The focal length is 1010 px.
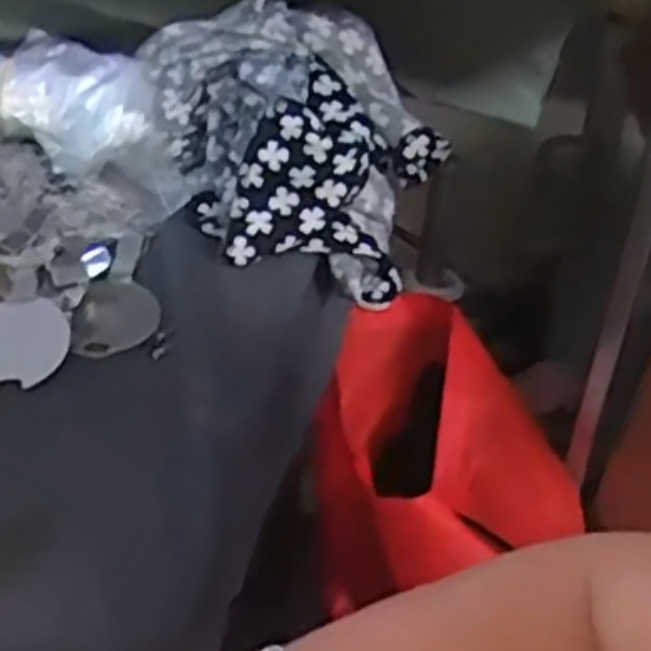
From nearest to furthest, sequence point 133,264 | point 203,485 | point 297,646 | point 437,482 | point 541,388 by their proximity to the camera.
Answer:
1. point 297,646
2. point 203,485
3. point 133,264
4. point 437,482
5. point 541,388

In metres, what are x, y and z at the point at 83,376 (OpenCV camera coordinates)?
(-0.121, 0.026, 0.501)

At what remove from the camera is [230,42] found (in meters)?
0.640

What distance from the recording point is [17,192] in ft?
1.947

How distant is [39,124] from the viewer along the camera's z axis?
0.616m

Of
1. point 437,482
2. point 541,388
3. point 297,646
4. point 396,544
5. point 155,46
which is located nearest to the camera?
point 297,646

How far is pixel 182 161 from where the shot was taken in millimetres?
656

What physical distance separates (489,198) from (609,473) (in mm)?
301

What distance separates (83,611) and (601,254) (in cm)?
76.2

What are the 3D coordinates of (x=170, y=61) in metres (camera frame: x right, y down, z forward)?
(-0.099, -0.169, 0.635)

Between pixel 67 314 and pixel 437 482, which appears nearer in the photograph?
pixel 67 314

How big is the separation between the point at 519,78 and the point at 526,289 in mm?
375

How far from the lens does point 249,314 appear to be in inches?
22.60

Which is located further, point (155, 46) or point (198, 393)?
point (155, 46)

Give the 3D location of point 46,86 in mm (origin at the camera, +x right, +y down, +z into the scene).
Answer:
(-173, -148, 613)

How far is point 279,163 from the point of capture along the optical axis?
57.1cm

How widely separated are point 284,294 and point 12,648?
282 millimetres

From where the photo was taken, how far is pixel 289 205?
0.581 metres

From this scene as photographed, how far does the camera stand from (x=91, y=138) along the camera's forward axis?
59.5cm

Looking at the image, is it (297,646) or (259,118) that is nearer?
(297,646)

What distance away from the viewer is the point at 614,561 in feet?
1.148

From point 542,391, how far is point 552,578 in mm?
731

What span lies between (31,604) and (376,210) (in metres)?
0.349
